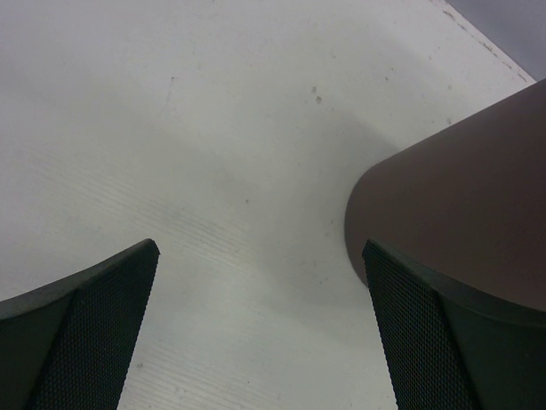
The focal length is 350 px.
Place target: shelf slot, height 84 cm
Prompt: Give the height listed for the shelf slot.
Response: 84 cm

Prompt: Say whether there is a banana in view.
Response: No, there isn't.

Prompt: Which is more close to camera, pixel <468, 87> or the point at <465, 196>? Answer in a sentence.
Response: The point at <465, 196> sits closer.

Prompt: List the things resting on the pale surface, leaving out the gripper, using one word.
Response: Cylinder

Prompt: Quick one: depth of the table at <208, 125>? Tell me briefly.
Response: Around 0.298 m.

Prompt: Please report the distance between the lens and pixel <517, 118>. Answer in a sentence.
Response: That's 0.187 m.

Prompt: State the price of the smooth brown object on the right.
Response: I can't tell its price from the photo.

